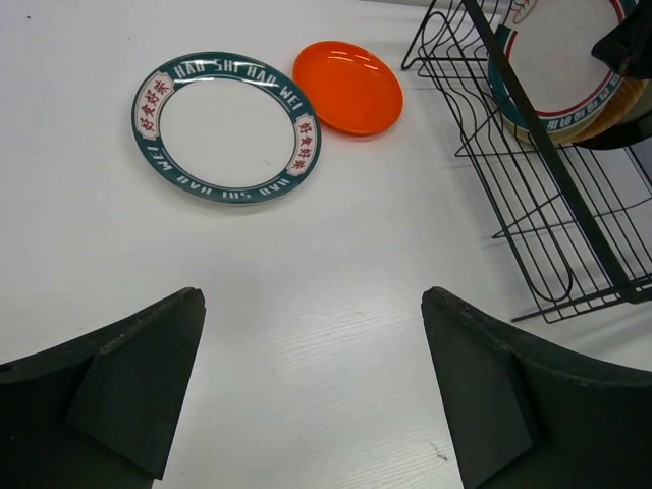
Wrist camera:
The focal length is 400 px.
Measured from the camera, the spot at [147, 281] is 361 millimetres away.
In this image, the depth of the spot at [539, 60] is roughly 514 millimetres.
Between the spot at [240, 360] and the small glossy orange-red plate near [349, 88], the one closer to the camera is the spot at [240, 360].
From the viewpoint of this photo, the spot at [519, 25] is 517 millimetres away.
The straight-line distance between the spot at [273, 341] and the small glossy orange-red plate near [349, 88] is 345 millimetres.
